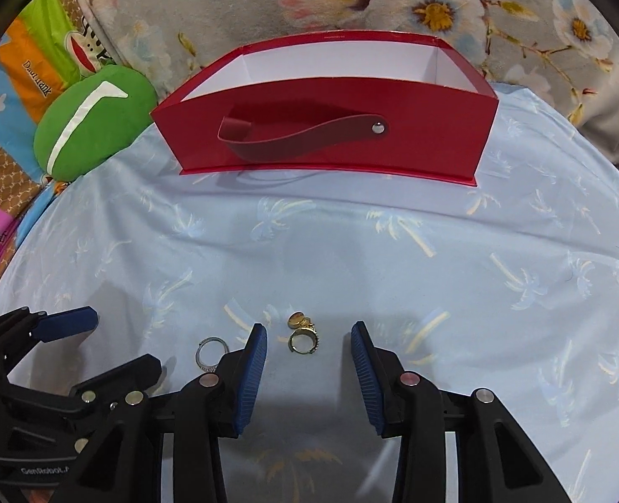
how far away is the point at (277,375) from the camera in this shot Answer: ~11.8 centimeters
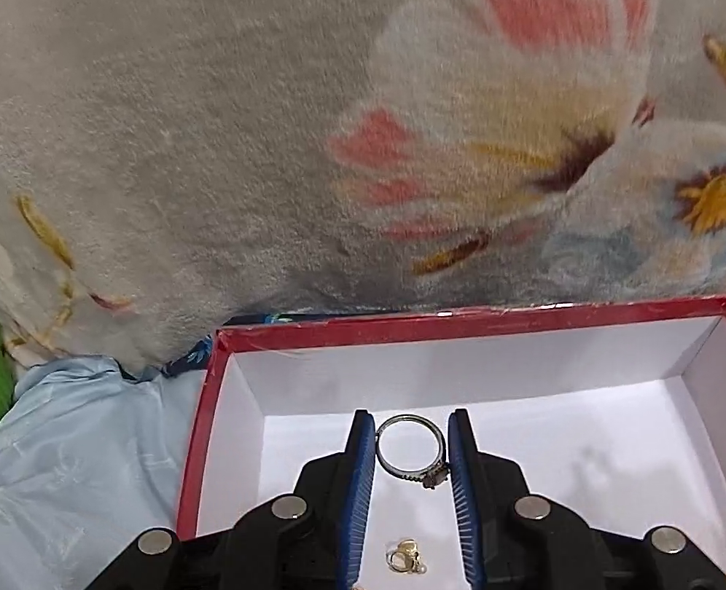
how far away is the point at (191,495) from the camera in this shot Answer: ~17.7 centimeters
